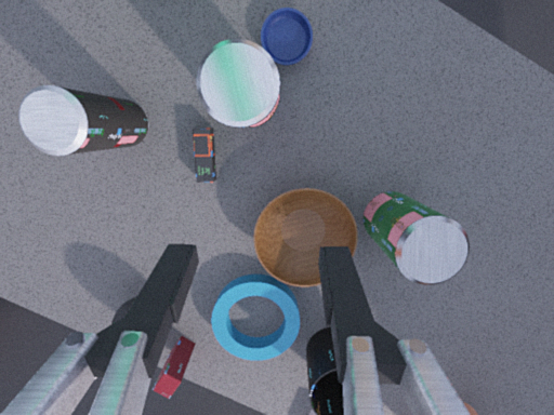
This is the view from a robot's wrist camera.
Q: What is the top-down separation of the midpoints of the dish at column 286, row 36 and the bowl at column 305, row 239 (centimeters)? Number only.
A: 21.9
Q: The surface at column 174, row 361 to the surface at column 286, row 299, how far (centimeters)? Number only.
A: 15.6
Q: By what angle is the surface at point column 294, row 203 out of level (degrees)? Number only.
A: 39
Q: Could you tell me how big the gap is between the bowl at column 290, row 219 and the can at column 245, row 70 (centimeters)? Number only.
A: 7.8
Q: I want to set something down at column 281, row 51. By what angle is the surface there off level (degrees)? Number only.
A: 0
